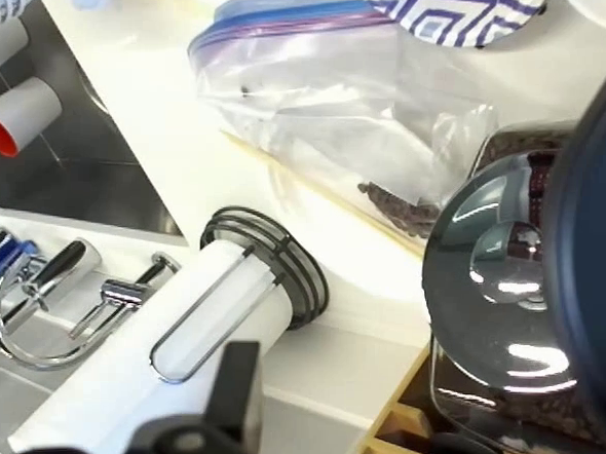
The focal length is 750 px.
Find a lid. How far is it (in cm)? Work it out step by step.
Location: (484, 278)
Edges: (479, 173), (506, 391)
Span in the image = √((506 - 479)² + (391 - 173)²) = 220 px
Actual span ≈ 12.0 cm
Distance from the camera = focal length · actual span / span in the image = 750 · 12.0 / 220 = 40.9 cm
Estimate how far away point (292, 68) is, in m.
0.568
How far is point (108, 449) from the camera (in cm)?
67.0
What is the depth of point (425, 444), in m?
0.580
